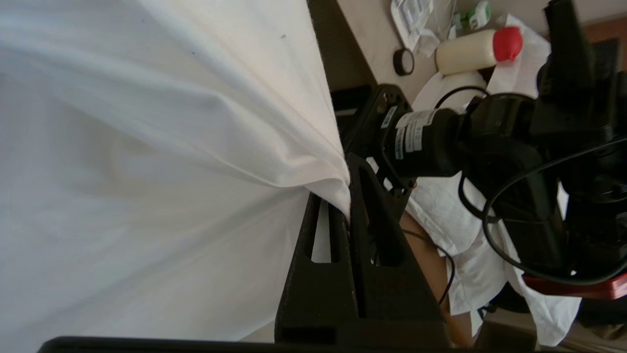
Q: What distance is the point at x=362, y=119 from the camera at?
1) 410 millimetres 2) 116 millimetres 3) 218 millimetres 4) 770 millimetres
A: 1)
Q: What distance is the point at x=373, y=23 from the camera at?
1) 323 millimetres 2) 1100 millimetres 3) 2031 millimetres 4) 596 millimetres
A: 4)
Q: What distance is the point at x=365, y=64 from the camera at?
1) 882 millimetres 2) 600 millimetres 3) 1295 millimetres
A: 2)
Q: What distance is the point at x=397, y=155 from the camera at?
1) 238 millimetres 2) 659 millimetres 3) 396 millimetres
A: 3)
